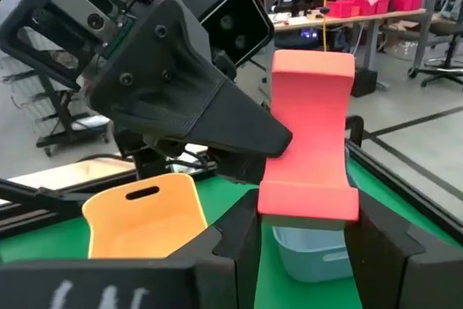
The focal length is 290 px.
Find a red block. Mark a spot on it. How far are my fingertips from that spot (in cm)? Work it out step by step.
Where the fingertips would meet: pixel (296, 198), depth: about 10.9 cm
Red block: pixel (308, 198), depth: about 8.9 cm
Ahead = object depth - fingertip depth = 8.9 - 10.9 = -2.0 cm
Right of the fingertips: about 0.2 cm
Down from the fingertips: about -0.3 cm
Straight-line distance = sqrt(ahead^2 + right^2 + down^2) = sqrt((-2.0)^2 + 0.2^2 + (-0.3)^2) = 2.0 cm
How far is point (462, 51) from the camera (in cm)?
380.8
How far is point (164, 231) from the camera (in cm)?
41.6
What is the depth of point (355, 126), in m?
0.62
